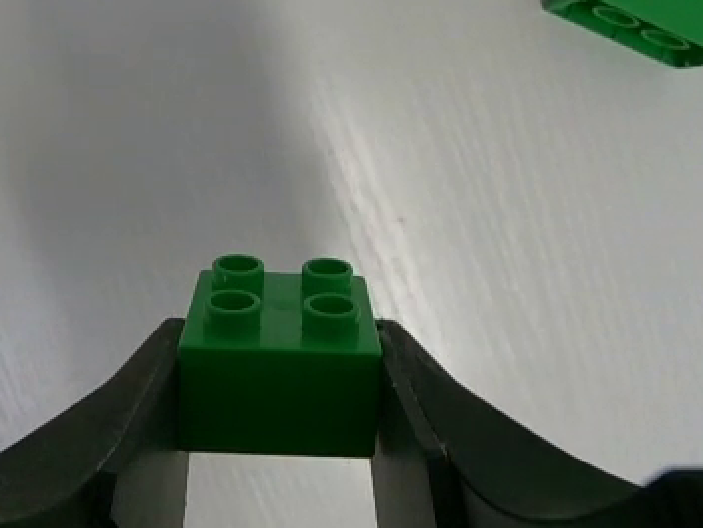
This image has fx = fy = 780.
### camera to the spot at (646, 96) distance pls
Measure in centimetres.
I'd say 24.3 cm.

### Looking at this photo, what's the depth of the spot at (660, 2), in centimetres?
Depth: 20.8 cm.

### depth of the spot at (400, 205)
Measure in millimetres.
Approximately 240 mm.

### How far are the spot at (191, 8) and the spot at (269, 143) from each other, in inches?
Straight line: 1.8 in.

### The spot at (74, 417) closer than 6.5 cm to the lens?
nope

